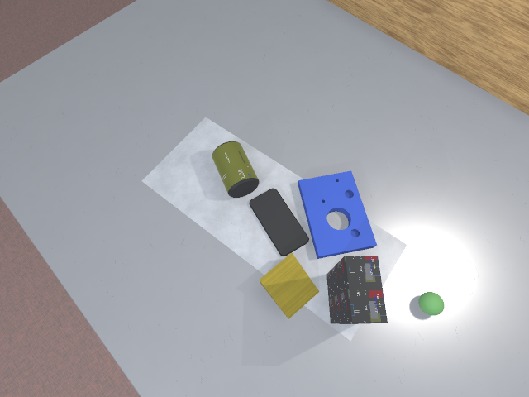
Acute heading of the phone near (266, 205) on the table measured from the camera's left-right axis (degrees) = 60
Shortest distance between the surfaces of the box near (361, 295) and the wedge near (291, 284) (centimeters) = 1.7
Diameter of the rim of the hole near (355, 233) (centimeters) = 1.8
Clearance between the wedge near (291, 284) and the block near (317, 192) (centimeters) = 4.2
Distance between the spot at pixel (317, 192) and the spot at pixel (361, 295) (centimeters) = 27.9
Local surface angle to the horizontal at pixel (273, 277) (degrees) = 30
